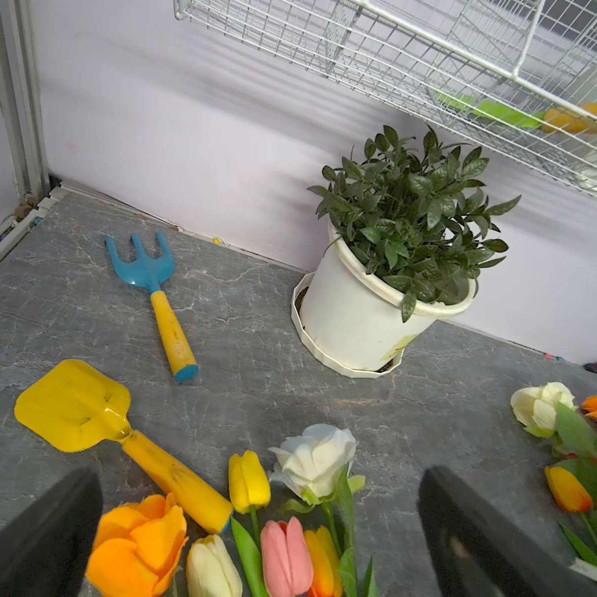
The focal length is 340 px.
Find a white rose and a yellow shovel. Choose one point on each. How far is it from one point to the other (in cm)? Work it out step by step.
White rose: at (314, 456), depth ≈ 27.3 cm
Yellow shovel: at (75, 405), depth ≈ 28.0 cm
Gap across the image ≈ 20.2 cm
Depth gap = 28.0 - 27.3 = 0.7 cm
Straight-line distance = √(gap across the image² + depth gap²) = √(20.2² + 0.7²) = 20.2 cm
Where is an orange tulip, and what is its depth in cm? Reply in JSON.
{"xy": [142, 531], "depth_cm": 21.0}
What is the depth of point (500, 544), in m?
0.07
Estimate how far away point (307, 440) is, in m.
0.28
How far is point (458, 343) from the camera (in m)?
0.53
